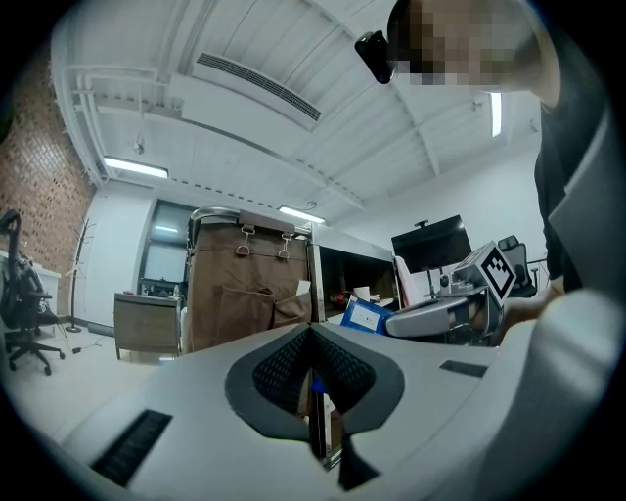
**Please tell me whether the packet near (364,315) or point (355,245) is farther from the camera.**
Farther: point (355,245)

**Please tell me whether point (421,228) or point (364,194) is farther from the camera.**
Farther: point (364,194)

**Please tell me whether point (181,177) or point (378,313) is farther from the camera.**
Farther: point (181,177)

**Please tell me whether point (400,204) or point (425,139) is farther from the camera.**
Farther: point (400,204)

